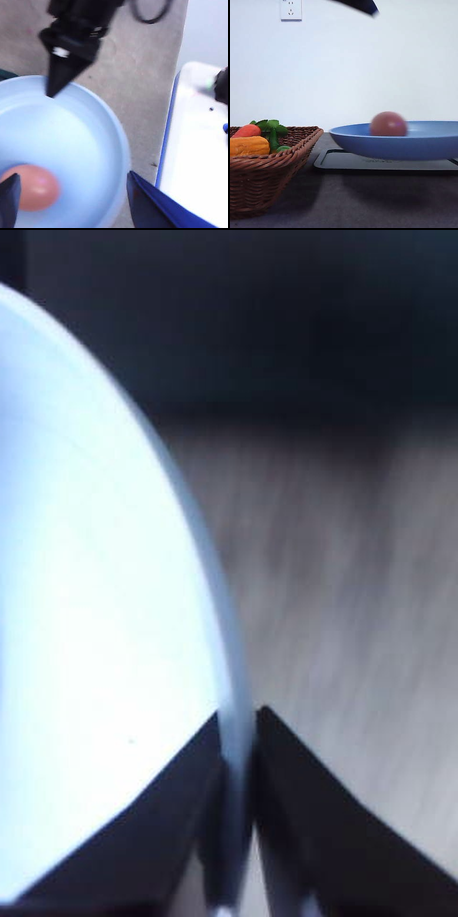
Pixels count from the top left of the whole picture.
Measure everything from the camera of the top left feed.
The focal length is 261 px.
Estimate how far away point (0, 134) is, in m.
0.29
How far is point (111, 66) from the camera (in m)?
0.43
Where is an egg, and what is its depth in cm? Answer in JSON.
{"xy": [32, 186], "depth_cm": 25.9}
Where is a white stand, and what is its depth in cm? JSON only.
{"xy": [208, 168], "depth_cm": 36.0}
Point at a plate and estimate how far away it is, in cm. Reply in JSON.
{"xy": [76, 134], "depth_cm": 30.0}
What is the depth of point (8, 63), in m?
0.42
